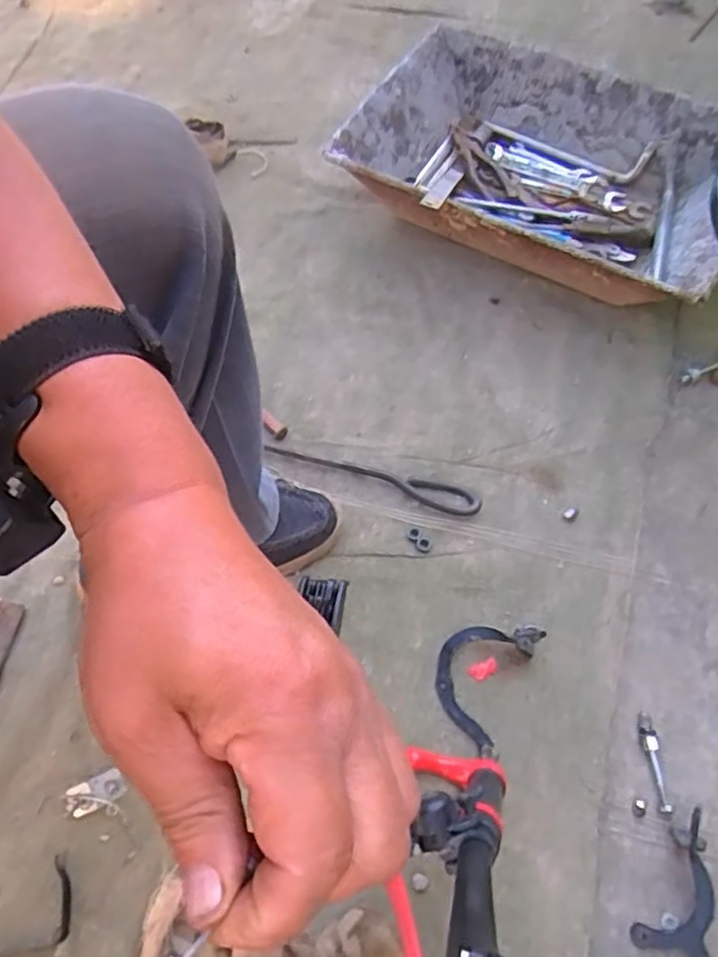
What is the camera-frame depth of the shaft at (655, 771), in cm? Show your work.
Edge pixels: (641, 714), (670, 818)
Real span across the line of sight ≈ 9.5 cm
Span in the image = sqrt((670 - 641)^2 + (818 - 714)^2) = 108 px
Focal length ≈ 690 px
Depth = focal length * real span / span in the image = 690 * 9.5 / 108 = 60.7 cm
